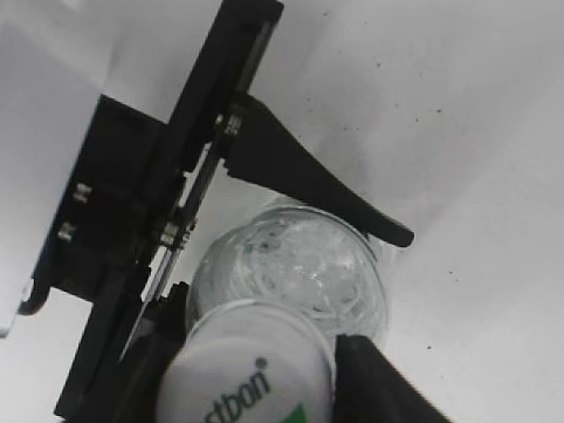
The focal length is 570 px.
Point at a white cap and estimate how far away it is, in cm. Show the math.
Pixel: (247, 393)
Edges: (162, 384), (330, 418)
Size in pixels = sqrt((330 - 162)^2 + (418 - 384)^2) = 171 px
Actual size ≈ 2.7 cm
Depth = focal length * actual size / size in pixels = 570 * 2.7 / 171 = 9.0 cm
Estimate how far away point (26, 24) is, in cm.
9.6
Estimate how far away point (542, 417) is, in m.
0.249
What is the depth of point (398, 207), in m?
0.249
